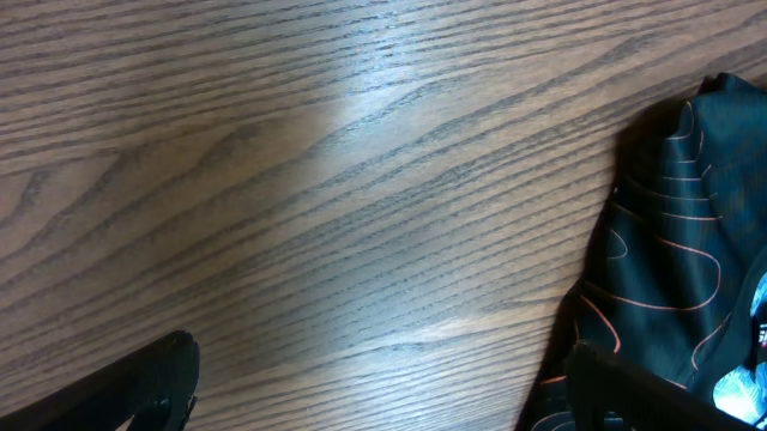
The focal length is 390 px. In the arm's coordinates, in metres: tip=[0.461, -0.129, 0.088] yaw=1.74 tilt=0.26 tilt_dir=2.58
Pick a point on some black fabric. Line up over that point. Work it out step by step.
Black fabric: pixel (656, 304)
Going straight down, the gripper lands at: (348, 236)
Error right in the image ≈ 0.158 m
Error up in the image ≈ -0.037 m
Image right, in the arm's axes = (cos(yaw), sin(yaw)) = (cos(1.74), sin(1.74)) = (-0.168, 0.986)
Image up, in the arm's axes = (-sin(yaw), cos(yaw)) = (-0.986, -0.168)
Move = error right × image right + error up × image up = 0.158 × (-0.168, 0.986) + (-0.037) × (-0.986, -0.168) = (0.010, 0.162) m
Target = tip + move = (0.461, -0.129) + (0.010, 0.162) = (0.471, 0.033) m
Length of the move = √(0.010² + 0.162²) = 0.162 m
Lined up to begin with (within 0.02 m)? 0.162 ≥ 0.02, so no
